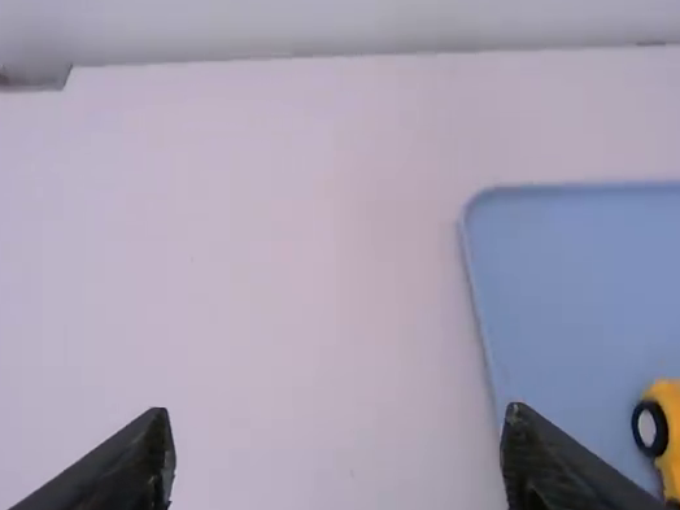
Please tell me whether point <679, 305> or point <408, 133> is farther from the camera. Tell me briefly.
Between point <408, 133> and point <679, 305>, the one that lies farther from the camera is point <408, 133>.
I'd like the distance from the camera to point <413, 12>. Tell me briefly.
Point <413, 12> is at a depth of 45.0 cm.
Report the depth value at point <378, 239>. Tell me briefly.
The distance from the camera to point <378, 239> is 34.9 cm.
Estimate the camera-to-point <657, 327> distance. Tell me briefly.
The camera sees point <657, 327> at a depth of 30.8 cm.
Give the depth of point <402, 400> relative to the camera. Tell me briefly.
Point <402, 400> sits 28.8 cm from the camera.
